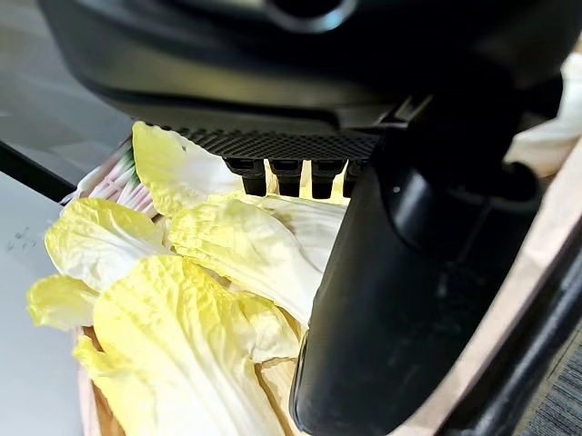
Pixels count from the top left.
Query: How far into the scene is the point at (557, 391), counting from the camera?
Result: 139mm
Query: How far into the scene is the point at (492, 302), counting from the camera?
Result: 59mm
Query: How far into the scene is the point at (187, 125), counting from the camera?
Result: 70mm
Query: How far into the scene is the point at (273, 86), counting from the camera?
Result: 57mm
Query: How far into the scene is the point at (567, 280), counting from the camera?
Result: 111mm
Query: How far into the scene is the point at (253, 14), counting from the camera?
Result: 41mm
